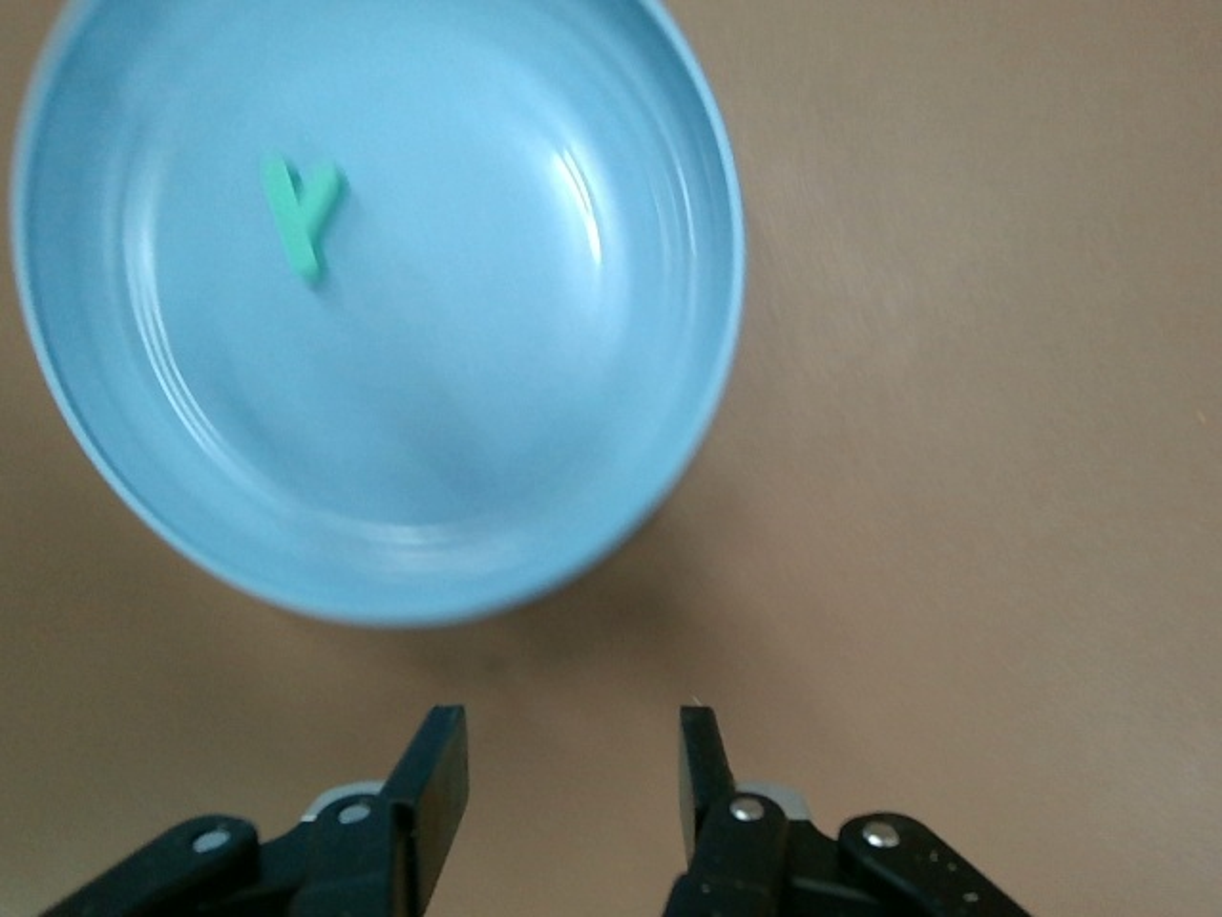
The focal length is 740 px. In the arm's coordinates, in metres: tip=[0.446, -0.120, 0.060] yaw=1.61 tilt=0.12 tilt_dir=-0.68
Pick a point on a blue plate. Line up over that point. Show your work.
Blue plate: at (191, 514)
Where the gripper would land: (602, 625)
Error right in the image: about -0.117 m
Error up in the image: about 0.041 m
Image right, in the arm's axes = (cos(yaw), sin(yaw)) = (cos(1.61), sin(1.61)) = (-0.039, 0.999)
Image up, in the arm's axes = (-sin(yaw), cos(yaw)) = (-0.999, -0.039)
Move = error right * image right + error up * image up = -0.117 * (-0.039, 0.999) + 0.041 * (-0.999, -0.039) = (-0.036, -0.118) m
New position = tip + move = (0.446, -0.120) + (-0.036, -0.118) = (0.410, -0.238) m
Length of the move = sqrt((-0.036)^2 + (-0.118)^2) = 0.123 m
Already lined up (within 0.02 m)? 0.123 >= 0.02, so no
